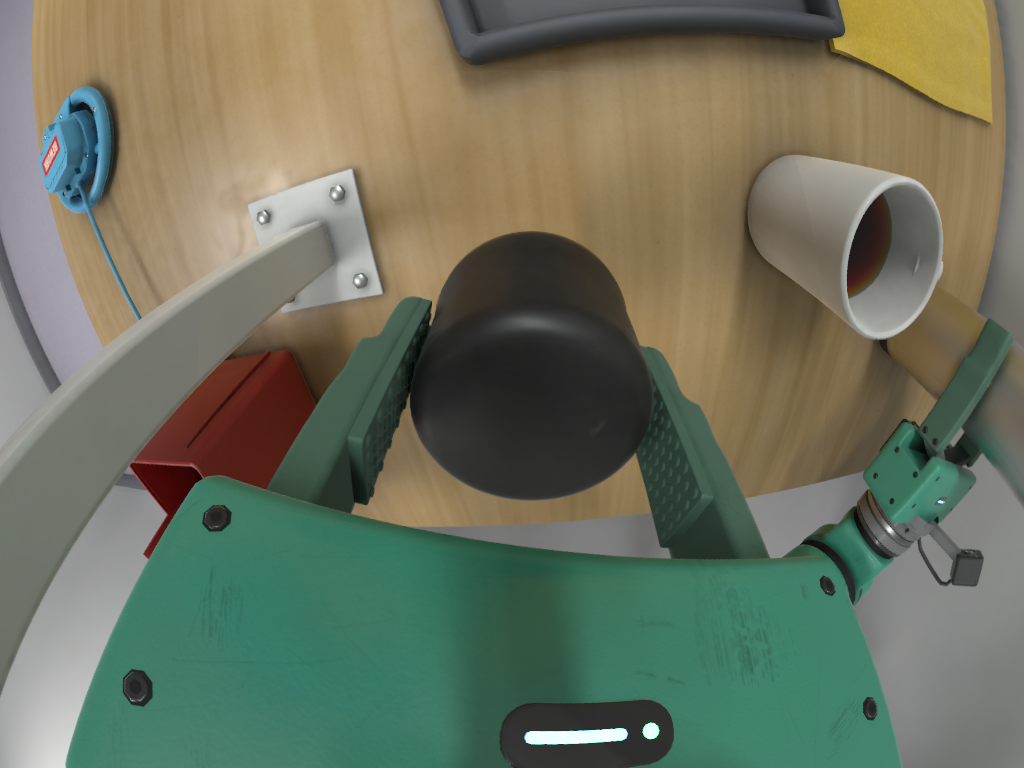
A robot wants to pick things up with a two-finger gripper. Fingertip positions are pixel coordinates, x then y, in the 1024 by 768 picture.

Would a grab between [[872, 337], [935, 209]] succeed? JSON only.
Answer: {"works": false, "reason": "slips"}

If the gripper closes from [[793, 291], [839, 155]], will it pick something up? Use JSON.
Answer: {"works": true}

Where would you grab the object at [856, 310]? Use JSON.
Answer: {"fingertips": [[793, 291], [834, 151]]}

